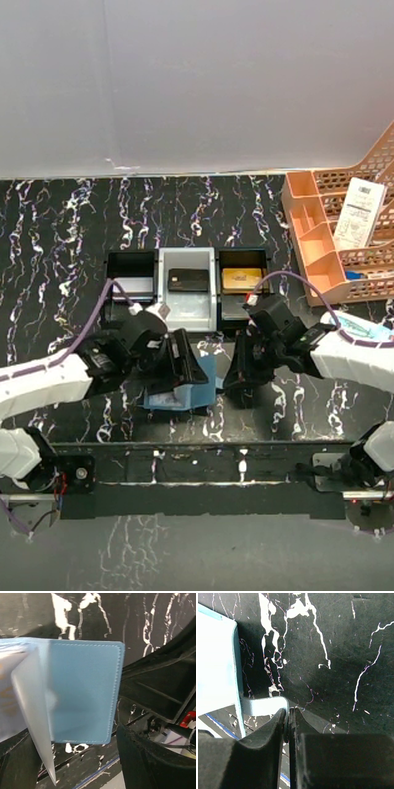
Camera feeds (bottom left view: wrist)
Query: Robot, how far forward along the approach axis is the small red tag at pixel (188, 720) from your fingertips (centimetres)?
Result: The small red tag at pixel (188, 720) is 1.3 cm ahead.
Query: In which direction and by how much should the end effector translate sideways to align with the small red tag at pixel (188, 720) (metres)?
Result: Looks like 0.101 m to the right.
